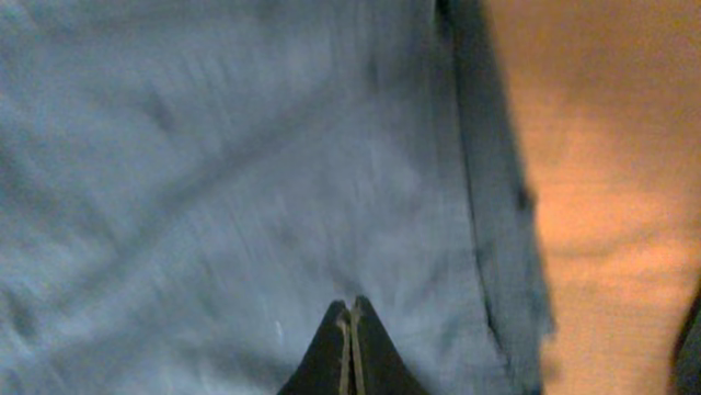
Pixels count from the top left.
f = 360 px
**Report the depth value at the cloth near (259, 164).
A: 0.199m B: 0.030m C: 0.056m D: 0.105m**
A: 0.199m

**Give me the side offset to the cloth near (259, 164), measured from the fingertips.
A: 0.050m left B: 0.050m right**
A: 0.050m left

